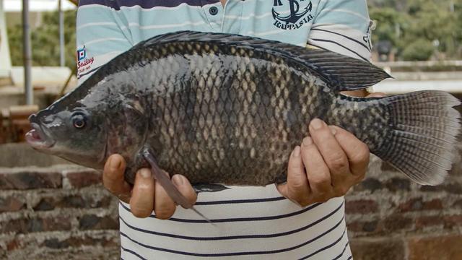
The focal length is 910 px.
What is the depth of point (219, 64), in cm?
85.2
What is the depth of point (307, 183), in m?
0.856
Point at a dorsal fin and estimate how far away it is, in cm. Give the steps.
Position in the image: (307, 57)
Endpoints: (138, 44), (389, 76)
Size in the image = √((389 − 138)² + (76 − 44)²) = 253 px
True size ≈ 24.3 cm
Depth = focal length × true size / size in the image = 910 × 24.3 / 253 = 87.4 cm
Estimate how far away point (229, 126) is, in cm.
84.4
